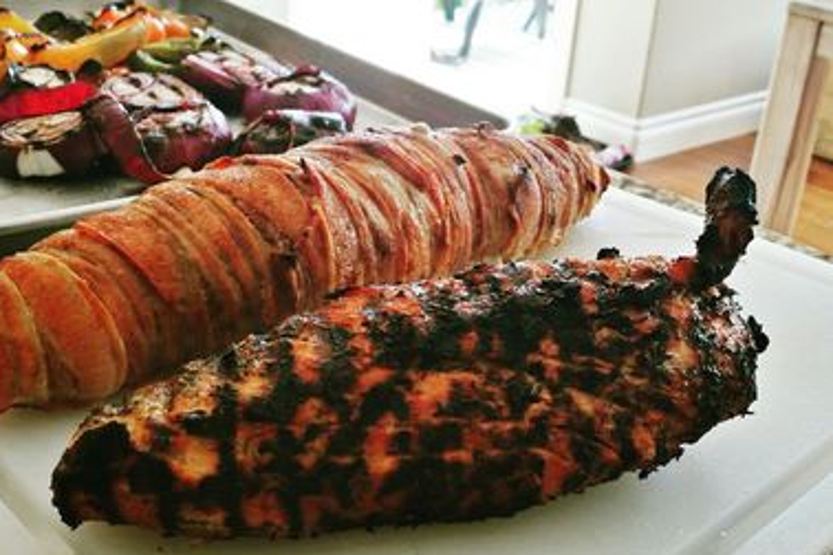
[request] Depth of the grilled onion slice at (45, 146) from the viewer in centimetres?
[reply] About 92.0cm
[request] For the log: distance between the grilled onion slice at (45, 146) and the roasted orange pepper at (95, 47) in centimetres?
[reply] About 20.5cm
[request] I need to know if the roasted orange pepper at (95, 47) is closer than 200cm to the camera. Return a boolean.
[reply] True
